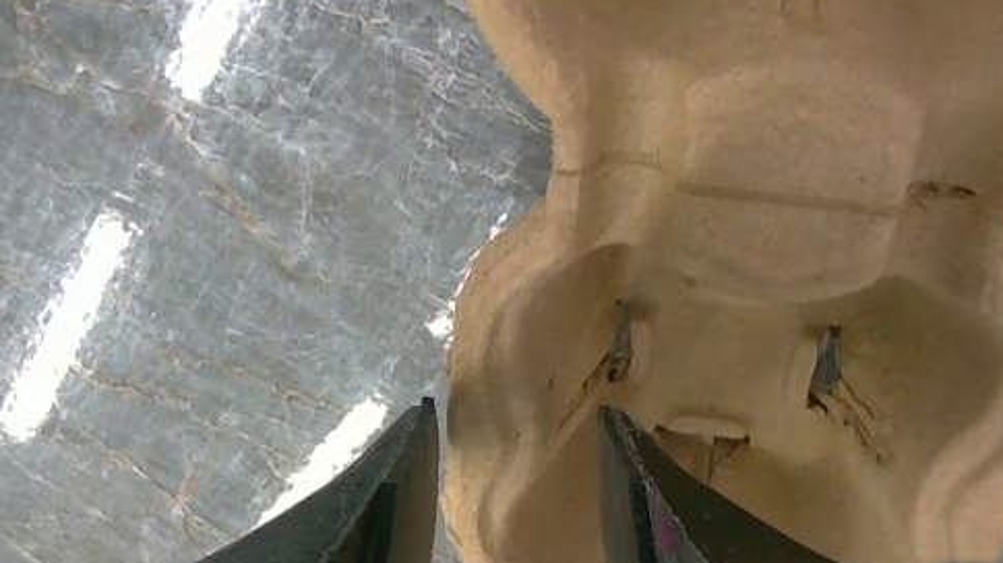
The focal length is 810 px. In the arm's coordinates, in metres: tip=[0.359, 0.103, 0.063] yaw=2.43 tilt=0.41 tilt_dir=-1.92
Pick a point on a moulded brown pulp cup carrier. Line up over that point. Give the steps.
Moulded brown pulp cup carrier: at (811, 44)
Where the gripper would land: (515, 427)
Offset right in the image ≈ 0.043 m
Offset up in the image ≈ 0.068 m
Image right, in the arm's axes = (cos(yaw), sin(yaw)) = (cos(2.43), sin(2.43)) = (-0.757, 0.653)
Image up, in the arm's axes = (-sin(yaw), cos(yaw)) = (-0.653, -0.757)
Move = offset right · image right + offset up · image up = 0.043 · (-0.757, 0.653) + 0.068 · (-0.653, -0.757) = (-0.077, -0.023) m
New position = tip + move = (0.359, 0.103) + (-0.077, -0.023) = (0.282, 0.080) m
Distance to move = √((-0.077)² + (-0.023)²) = 0.080 m
Lined up before moving (within 0.02 m)? 0.080 ≥ 0.02, so no
